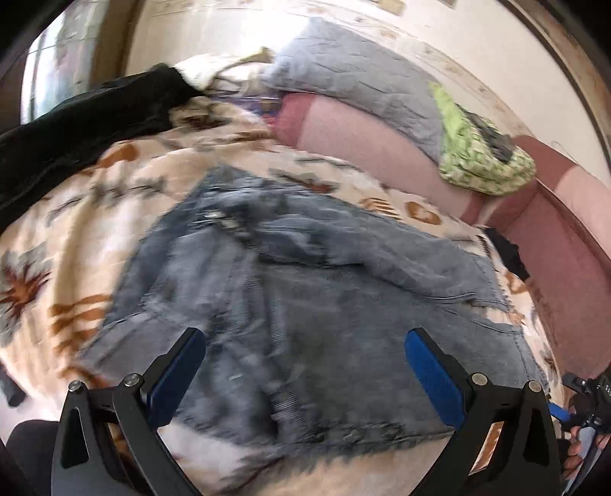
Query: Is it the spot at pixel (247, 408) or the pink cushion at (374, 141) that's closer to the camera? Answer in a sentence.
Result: That's the spot at pixel (247, 408).
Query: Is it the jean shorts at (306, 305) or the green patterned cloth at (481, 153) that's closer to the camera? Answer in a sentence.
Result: That's the jean shorts.
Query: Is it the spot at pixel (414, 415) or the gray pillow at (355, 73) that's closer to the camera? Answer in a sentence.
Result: That's the spot at pixel (414, 415).
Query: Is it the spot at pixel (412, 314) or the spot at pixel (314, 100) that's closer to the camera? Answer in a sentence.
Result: That's the spot at pixel (412, 314).
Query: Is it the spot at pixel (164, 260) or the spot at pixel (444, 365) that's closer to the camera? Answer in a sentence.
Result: That's the spot at pixel (444, 365).
